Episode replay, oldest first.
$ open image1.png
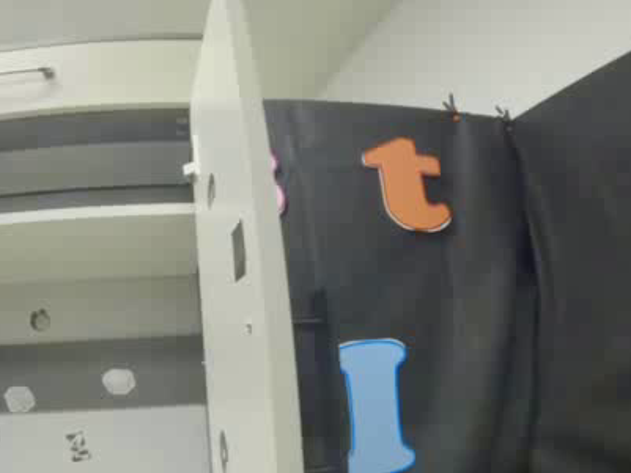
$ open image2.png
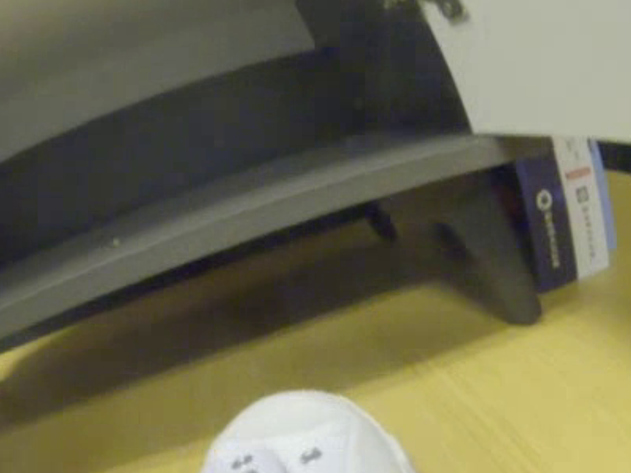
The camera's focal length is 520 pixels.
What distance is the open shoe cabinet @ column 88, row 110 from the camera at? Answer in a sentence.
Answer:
Measured from the camera, the open shoe cabinet @ column 88, row 110 is 46.2 cm away.
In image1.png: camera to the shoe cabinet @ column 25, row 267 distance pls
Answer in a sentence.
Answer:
Relative to the camera, the shoe cabinet @ column 25, row 267 sits at a depth of 65.0 cm.
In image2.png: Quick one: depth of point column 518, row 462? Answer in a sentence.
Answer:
The camera depth at point column 518, row 462 is 17.9 cm.
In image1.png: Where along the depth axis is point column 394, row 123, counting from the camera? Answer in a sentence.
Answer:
By my estimate, point column 394, row 123 is 125.6 cm from the camera.
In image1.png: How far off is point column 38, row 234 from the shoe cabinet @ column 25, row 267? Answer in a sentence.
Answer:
The vector from the shoe cabinet @ column 25, row 267 to point column 38, row 234 has a length of 13.9 cm.
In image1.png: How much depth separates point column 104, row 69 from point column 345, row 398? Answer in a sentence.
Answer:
Measured from the camera, point column 345, row 398 sits behind point column 104, row 69 by 31.7 cm.
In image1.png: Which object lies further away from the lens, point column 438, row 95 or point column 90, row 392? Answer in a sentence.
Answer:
Comparing how far point column 438, row 95 and point column 90, row 392 are from the camera, the farther is point column 438, row 95.
